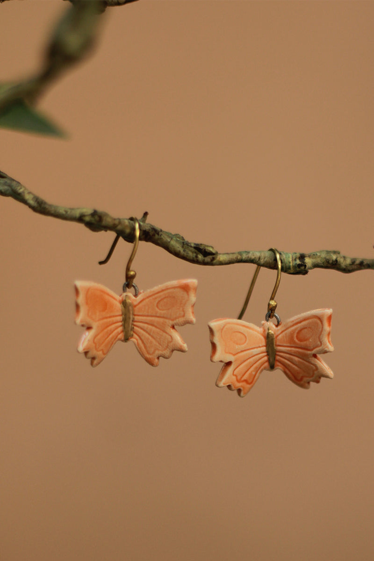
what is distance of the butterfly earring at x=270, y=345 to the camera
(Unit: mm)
194
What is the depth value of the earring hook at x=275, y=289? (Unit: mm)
194
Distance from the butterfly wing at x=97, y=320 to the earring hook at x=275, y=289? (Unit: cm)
4
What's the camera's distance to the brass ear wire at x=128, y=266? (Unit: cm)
18
